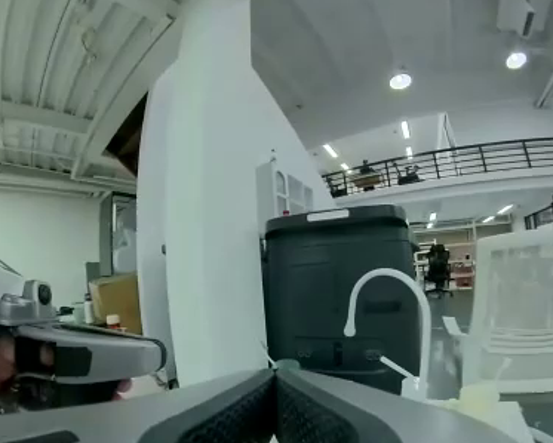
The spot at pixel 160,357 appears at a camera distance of fourteen centimetres.
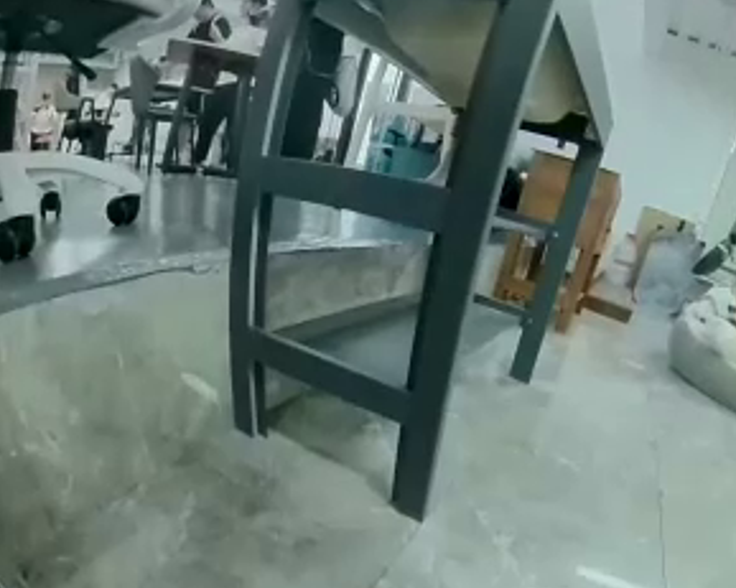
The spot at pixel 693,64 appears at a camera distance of three hundred ten centimetres.
